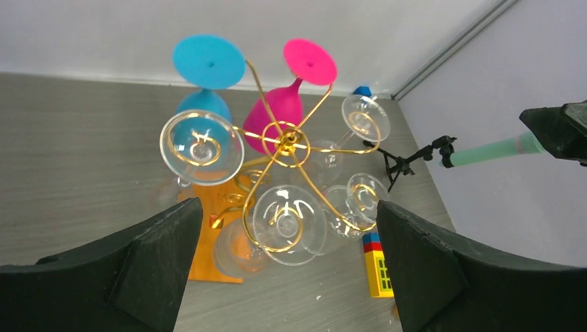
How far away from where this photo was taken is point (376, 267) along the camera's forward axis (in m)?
0.661

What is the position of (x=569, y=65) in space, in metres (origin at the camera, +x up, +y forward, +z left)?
(0.228, 0.665, -0.619)

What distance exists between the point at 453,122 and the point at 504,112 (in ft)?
0.461

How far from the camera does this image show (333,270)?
645 millimetres

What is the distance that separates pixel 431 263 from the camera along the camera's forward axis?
0.090 meters

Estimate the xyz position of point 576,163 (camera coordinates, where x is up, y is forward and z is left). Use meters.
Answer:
(0.007, 0.667, -0.638)

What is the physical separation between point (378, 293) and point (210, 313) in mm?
350

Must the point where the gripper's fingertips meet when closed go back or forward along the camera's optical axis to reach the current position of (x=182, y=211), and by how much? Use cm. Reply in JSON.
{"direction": "back", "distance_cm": 2.6}

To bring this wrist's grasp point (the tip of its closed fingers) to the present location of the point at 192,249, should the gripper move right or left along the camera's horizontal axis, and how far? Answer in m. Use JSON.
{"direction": "left", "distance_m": 0.043}

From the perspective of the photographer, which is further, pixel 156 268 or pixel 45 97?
pixel 45 97

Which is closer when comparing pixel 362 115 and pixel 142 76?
pixel 362 115

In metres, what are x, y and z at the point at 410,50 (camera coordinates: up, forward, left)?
(0.334, 0.850, -0.335)

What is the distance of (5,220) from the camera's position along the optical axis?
0.440 metres

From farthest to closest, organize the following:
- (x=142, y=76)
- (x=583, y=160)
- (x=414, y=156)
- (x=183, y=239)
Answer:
(x=414, y=156)
(x=142, y=76)
(x=583, y=160)
(x=183, y=239)

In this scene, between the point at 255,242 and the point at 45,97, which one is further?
the point at 45,97

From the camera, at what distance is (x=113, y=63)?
59.0cm

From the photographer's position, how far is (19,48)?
506mm

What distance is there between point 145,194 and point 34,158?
0.582ft

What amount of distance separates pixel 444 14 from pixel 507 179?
1.508 ft

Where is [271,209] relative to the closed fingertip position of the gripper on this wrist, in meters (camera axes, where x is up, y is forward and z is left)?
(-0.018, 0.103, 0.016)

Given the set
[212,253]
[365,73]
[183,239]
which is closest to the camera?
[183,239]

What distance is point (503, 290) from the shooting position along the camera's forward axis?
5.9cm

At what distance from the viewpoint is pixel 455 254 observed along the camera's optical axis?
7.8cm

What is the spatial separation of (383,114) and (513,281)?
1.135 ft

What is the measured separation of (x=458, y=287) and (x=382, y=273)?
637 mm

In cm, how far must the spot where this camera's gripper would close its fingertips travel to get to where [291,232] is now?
11.0

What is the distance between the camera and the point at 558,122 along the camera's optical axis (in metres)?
0.345
